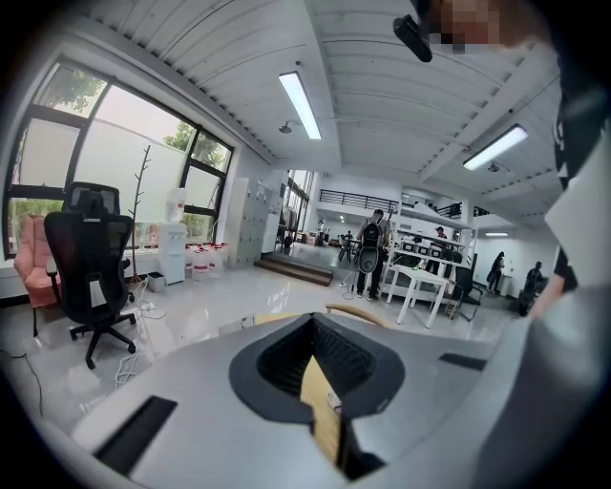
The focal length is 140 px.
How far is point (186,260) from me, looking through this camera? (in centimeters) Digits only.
181.6
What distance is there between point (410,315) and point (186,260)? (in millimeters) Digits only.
3774
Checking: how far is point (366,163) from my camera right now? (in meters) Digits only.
3.108
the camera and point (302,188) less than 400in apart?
yes
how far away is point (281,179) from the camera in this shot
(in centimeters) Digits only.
447.4
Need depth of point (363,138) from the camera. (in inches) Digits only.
88.0
